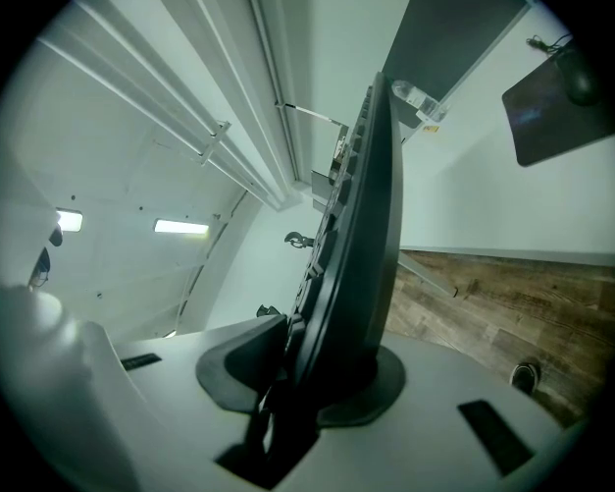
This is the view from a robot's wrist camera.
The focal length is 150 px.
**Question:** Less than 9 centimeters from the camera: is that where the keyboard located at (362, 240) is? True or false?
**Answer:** true

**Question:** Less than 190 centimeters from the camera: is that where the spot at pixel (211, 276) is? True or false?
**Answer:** false

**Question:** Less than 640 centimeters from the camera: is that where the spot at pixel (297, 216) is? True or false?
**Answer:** true

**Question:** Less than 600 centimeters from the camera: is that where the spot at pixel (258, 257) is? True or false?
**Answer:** true

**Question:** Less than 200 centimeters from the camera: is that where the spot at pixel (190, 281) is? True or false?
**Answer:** false

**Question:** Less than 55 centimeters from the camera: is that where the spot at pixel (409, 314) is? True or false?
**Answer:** false

